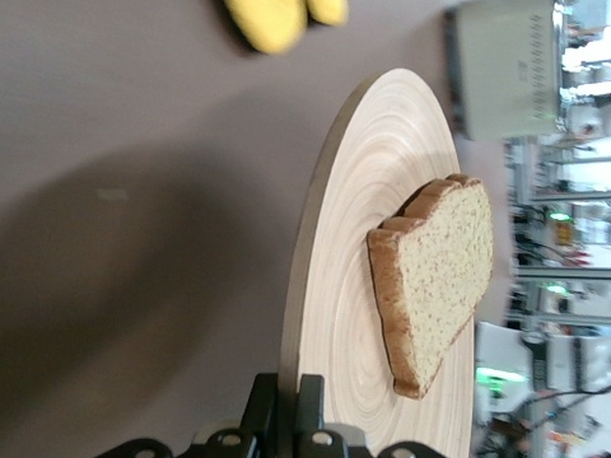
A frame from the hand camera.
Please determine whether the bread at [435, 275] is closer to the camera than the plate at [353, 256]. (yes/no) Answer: No
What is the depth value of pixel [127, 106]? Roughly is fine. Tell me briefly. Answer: Around 10 in.
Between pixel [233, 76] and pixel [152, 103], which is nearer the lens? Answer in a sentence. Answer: It's pixel [152, 103].
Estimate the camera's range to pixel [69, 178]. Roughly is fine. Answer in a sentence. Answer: It's 9 in away.
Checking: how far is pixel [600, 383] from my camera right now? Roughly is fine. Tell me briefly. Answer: Roughly 37 in from the viewpoint.
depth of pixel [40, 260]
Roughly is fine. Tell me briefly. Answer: Close to 8 in.
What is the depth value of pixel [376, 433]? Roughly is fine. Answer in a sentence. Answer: Its depth is about 11 in.
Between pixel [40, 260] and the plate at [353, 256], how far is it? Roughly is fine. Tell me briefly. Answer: Estimated: 6 in.
